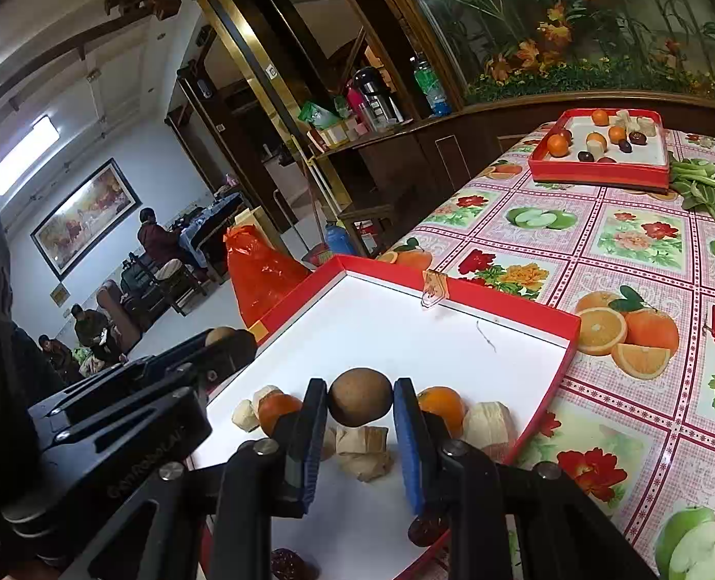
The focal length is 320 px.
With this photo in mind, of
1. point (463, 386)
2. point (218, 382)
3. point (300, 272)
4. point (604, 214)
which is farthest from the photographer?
point (300, 272)

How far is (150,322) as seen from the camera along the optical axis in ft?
12.016

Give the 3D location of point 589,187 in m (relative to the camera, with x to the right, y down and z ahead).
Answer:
(0.288, -0.133, 0.300)

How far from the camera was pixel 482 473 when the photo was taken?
6.2 cm

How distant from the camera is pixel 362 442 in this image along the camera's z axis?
0.143 meters

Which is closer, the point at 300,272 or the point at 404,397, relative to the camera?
the point at 404,397

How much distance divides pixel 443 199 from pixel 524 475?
1331mm

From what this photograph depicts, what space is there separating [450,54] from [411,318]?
1423mm

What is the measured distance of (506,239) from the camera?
0.298 metres

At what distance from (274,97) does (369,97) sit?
0.734 meters

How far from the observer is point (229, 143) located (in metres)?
3.184

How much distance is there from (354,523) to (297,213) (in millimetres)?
3937

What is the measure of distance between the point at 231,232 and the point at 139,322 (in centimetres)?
376.7

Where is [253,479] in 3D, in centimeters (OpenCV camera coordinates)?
(-2.4, 4.4, 6.1)

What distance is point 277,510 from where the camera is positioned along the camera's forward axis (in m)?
0.062

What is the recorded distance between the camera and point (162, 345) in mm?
2877

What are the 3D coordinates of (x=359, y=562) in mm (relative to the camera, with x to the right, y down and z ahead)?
(1, 141, 118)

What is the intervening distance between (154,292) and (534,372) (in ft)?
14.752

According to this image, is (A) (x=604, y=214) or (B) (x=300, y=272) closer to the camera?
(A) (x=604, y=214)

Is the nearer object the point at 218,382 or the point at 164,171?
the point at 218,382

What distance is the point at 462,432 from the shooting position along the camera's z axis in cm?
14.7

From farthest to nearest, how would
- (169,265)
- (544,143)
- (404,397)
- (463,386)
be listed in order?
1. (169,265)
2. (544,143)
3. (463,386)
4. (404,397)

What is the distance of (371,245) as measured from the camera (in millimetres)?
1816
